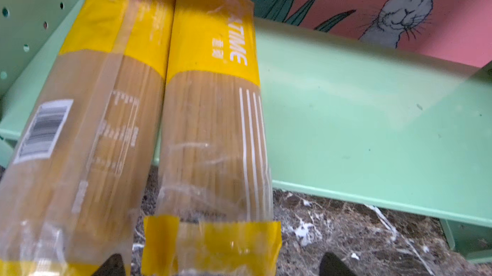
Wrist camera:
Query: If the gripper slid straight sideways into the barcode label at (41, 135), which side of the barcode label at (41, 135), as the camera sees it, would take the hit, left or right?
Result: right
Query: If only the left half of the picture were kept, would the yellow-ended spaghetti pack at (63, 212) be cropped out?
Result: no
Query: If this photo were printed mirror-reversed across a two-page spread, which page would the yellow-ended spaghetti pack at (63, 212) be on, right or left?
Result: right
Query: Could the gripper sweep through the whole left half of the photo and hit the barcode label at (41, 135)?
Result: yes
